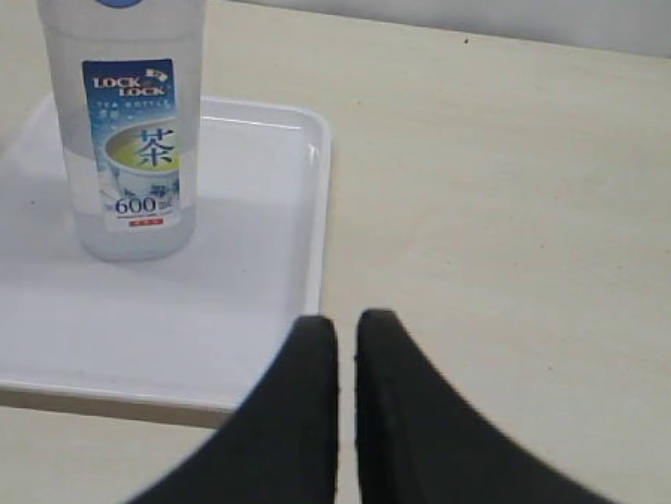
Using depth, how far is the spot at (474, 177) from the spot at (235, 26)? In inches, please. 10.9
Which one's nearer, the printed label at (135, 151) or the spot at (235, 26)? printed label at (135, 151)
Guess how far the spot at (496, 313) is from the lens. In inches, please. 15.7
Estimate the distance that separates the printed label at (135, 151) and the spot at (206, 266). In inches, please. 3.4
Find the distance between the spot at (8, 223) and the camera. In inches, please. 15.8
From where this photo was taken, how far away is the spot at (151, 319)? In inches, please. 14.3
